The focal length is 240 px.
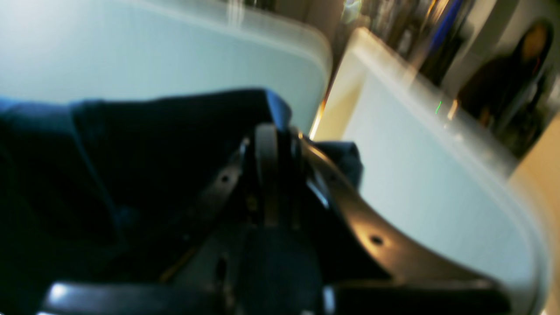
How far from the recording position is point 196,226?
0.062m

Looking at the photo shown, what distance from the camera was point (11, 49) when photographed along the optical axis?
0.454 metres

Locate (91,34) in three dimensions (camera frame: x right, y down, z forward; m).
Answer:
(-0.354, -0.231, 0.443)

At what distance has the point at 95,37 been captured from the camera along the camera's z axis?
0.446m

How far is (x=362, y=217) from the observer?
62 mm

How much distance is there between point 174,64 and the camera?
0.477 metres

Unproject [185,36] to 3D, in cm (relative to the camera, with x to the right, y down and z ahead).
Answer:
(-17.8, -22.8, 44.9)

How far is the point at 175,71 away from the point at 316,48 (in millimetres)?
287

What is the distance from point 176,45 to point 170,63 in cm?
3.7

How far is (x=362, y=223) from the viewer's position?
0.198ft

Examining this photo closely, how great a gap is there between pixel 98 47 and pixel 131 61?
0.060 m

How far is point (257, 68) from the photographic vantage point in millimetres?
488

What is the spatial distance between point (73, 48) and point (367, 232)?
2.044 feet

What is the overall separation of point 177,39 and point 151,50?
58mm

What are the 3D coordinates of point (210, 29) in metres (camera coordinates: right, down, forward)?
(-0.131, -0.238, 0.444)

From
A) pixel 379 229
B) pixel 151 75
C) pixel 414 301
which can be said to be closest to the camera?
pixel 414 301

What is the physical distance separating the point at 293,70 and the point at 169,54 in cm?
24.5

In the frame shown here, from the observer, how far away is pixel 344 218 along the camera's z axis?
0.062 meters

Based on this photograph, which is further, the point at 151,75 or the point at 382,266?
the point at 151,75

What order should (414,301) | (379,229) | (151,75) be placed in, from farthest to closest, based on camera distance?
1. (151,75)
2. (379,229)
3. (414,301)

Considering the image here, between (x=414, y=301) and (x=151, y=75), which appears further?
(x=151, y=75)

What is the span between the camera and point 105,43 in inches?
17.79
